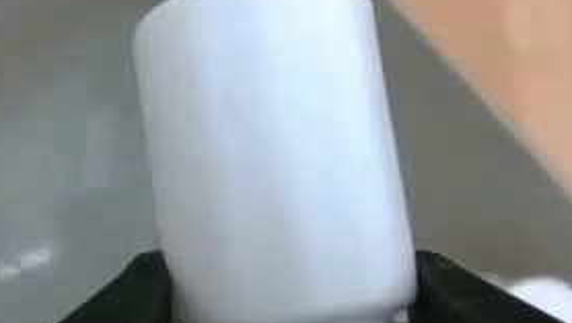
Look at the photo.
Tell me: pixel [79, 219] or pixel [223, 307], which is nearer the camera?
Pixel [223, 307]
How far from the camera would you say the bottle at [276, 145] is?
Roughly 89 millimeters
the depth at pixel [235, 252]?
Roughly 87 millimeters
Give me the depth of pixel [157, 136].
Roughly 96 millimeters
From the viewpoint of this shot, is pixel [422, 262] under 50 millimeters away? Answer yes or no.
No
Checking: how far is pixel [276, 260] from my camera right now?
Roughly 86 millimeters
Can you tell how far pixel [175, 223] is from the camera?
Roughly 92 millimeters
